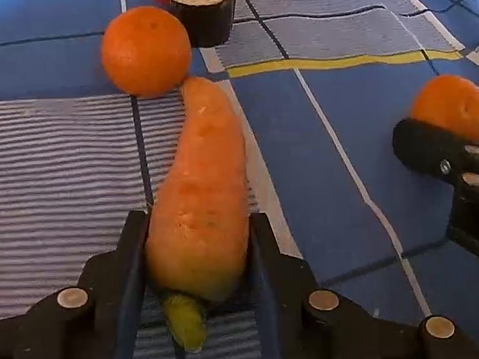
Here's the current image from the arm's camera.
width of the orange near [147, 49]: 38 millimetres.
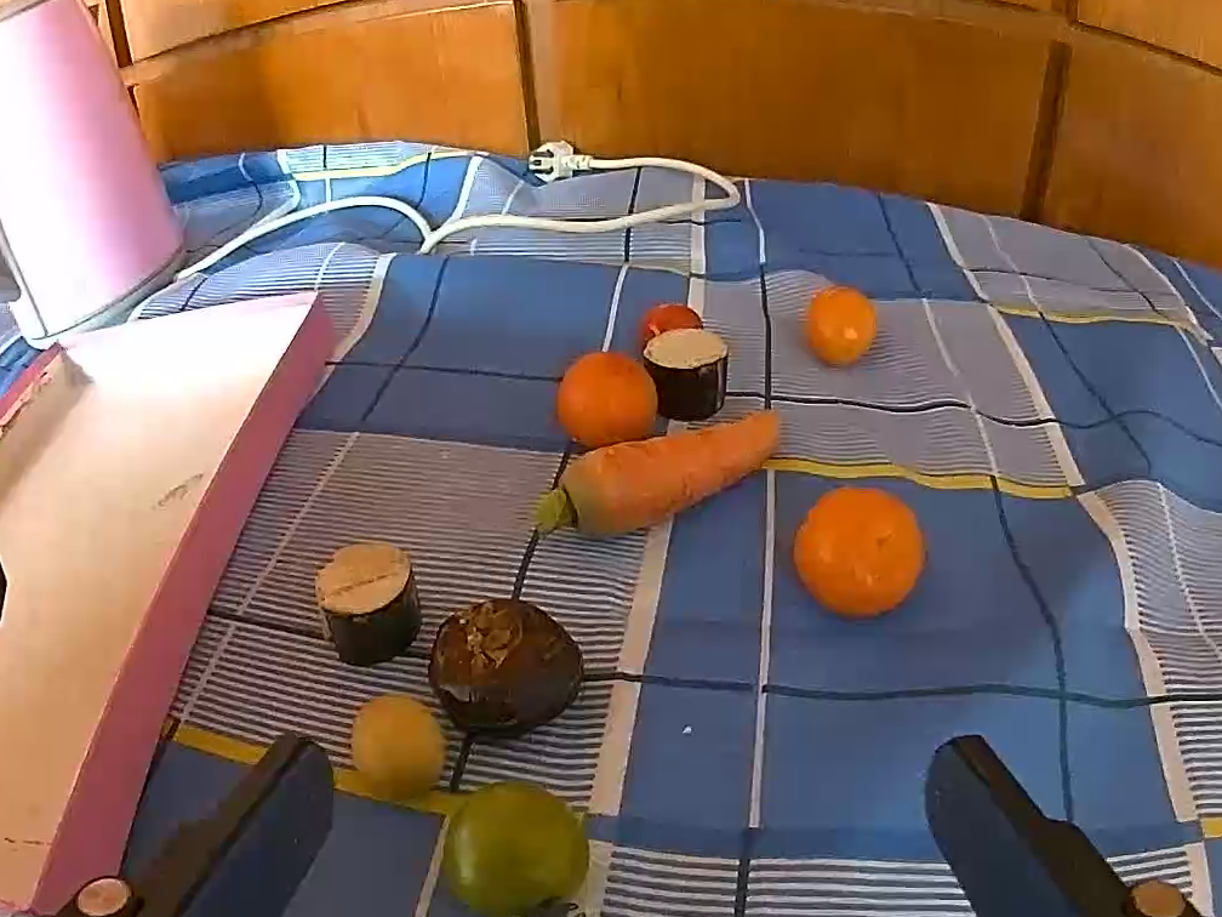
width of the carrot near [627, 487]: 27 millimetres.
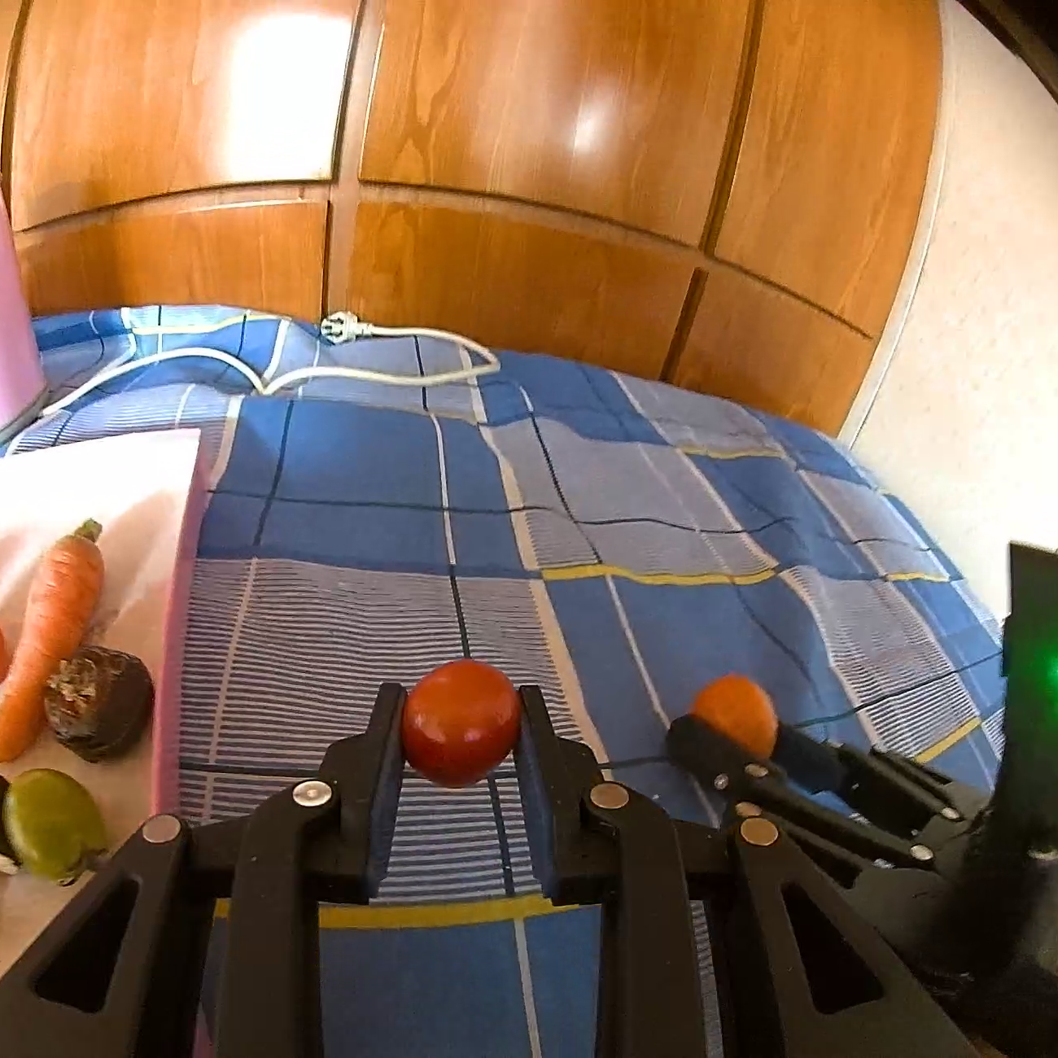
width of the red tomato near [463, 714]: 28 millimetres.
